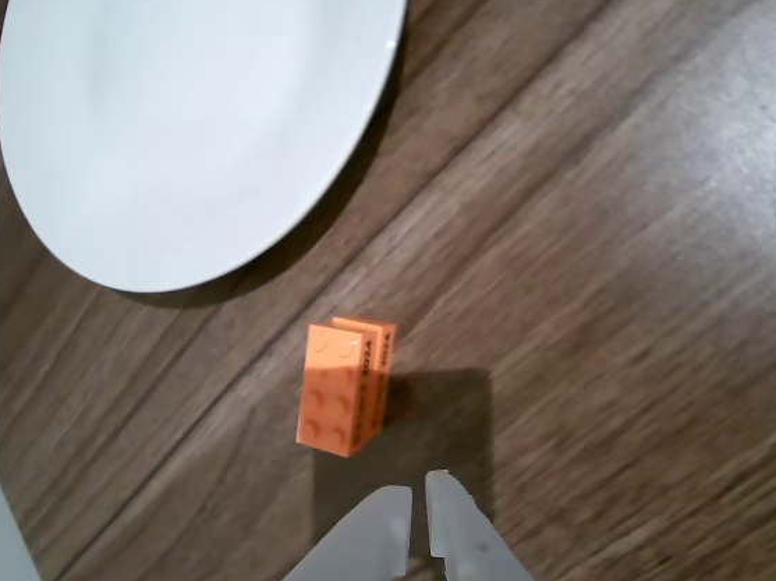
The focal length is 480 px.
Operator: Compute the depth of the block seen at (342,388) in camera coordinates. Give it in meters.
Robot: Its depth is about 0.135 m.
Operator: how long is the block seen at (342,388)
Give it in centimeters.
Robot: Roughly 4.0 cm at its longest.
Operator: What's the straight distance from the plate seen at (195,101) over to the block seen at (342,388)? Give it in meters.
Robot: Roughly 0.130 m in a straight line.
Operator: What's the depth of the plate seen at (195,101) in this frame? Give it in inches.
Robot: About 7.4 in.
